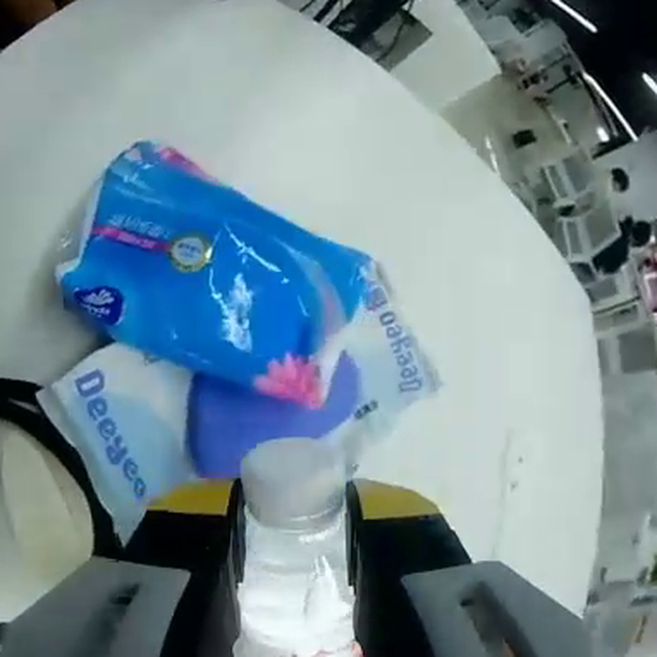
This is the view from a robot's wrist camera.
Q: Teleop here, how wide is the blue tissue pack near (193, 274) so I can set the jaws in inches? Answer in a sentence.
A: For the blue tissue pack near (193, 274), the width is 2.9 inches.
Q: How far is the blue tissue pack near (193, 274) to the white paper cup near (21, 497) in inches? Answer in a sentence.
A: The actual distance between the blue tissue pack near (193, 274) and the white paper cup near (21, 497) is close to 5.3 inches.
